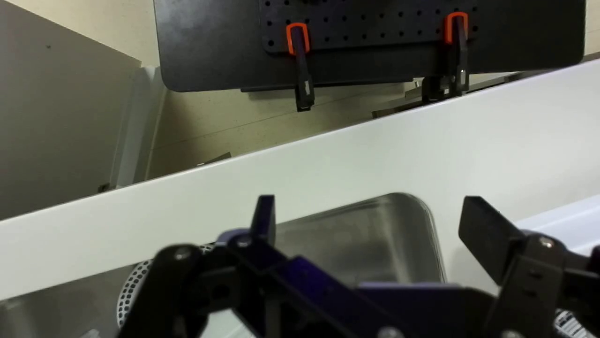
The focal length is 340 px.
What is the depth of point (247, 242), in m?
0.114
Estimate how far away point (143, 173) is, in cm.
130.2
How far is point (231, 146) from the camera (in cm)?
132.8
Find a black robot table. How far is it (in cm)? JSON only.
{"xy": [211, 61], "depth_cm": 48.5}
